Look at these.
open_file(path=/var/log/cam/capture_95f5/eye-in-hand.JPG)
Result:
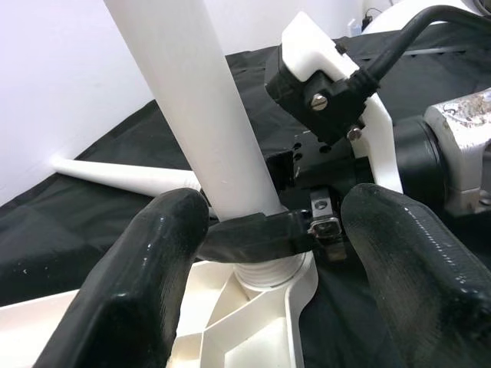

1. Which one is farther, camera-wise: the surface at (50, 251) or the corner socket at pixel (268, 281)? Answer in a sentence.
It's the surface at (50, 251).
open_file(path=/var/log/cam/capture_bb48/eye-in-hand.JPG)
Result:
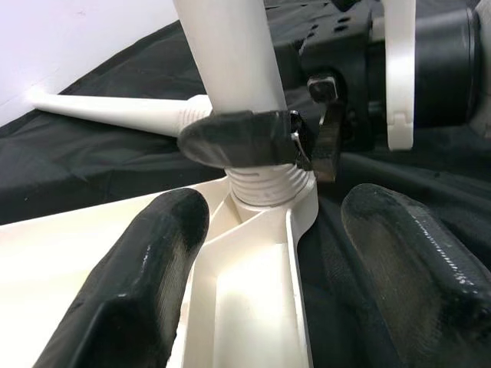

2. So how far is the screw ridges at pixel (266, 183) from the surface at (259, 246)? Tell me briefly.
Roughly 38 mm.
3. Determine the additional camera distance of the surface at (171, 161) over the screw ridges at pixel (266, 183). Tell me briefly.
Around 102 mm deeper.
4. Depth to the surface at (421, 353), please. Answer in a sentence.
The camera is 64 mm from the surface at (421, 353).
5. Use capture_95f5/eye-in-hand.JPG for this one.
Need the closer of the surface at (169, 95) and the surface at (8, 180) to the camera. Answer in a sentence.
The surface at (169, 95) is the nearer one.
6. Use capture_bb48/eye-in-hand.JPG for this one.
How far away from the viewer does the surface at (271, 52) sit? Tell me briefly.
129 mm from the camera.
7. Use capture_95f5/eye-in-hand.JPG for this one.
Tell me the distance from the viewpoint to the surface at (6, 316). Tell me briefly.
251 mm from the camera.
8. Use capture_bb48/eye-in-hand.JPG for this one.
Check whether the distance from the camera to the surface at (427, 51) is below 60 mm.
No
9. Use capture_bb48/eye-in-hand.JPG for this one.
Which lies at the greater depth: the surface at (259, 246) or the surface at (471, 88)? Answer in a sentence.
It's the surface at (259, 246).
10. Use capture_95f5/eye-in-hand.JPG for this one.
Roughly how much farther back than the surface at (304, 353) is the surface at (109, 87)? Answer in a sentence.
The surface at (109, 87) is farther by 354 mm.
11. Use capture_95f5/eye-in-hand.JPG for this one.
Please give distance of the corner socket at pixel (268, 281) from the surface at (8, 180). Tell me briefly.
Straight line: 427 mm.
